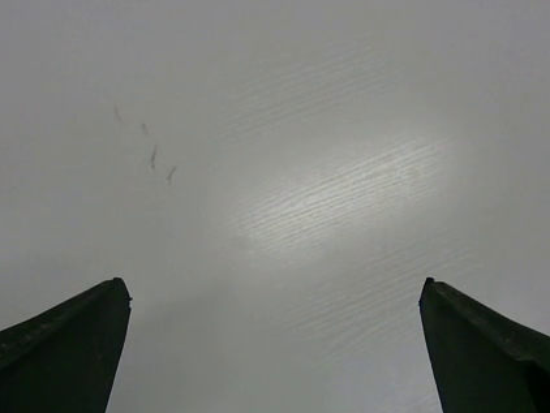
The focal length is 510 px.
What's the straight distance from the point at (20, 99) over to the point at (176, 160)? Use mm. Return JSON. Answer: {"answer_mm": 114}
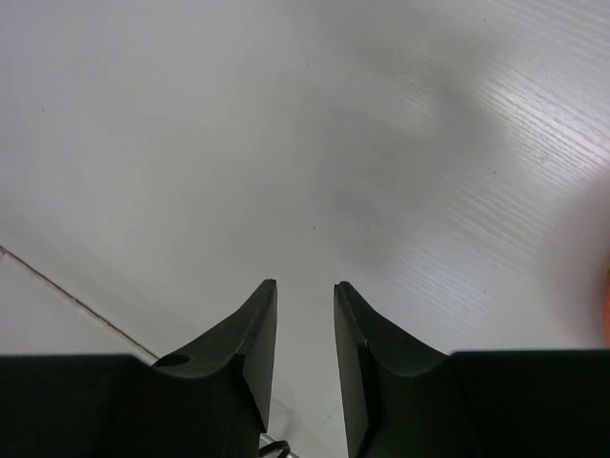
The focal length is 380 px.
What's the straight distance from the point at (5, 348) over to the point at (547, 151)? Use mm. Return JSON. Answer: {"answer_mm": 647}
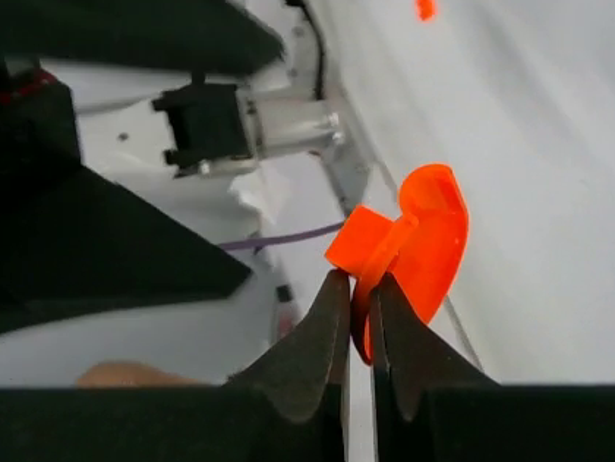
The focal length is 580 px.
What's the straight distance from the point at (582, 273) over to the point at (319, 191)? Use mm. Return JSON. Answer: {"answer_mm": 409}
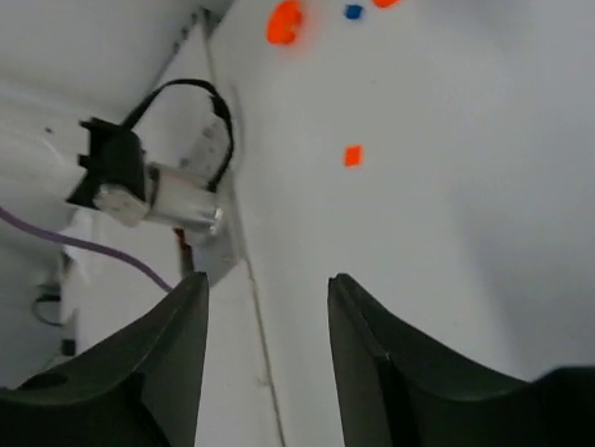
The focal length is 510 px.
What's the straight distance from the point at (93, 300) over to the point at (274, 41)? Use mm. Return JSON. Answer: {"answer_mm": 548}
